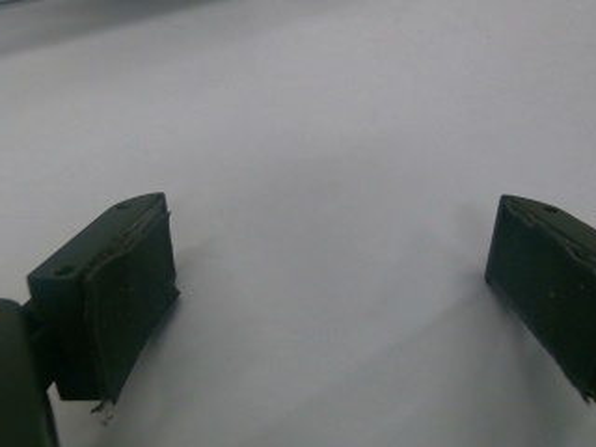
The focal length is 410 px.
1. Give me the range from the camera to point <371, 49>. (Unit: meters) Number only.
0.161
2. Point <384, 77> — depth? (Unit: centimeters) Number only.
15.1
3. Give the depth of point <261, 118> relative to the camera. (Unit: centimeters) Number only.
13.7
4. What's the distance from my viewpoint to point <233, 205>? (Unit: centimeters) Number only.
11.6
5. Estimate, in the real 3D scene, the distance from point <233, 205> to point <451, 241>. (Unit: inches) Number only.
2.4
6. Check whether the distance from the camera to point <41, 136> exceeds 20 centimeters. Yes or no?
No
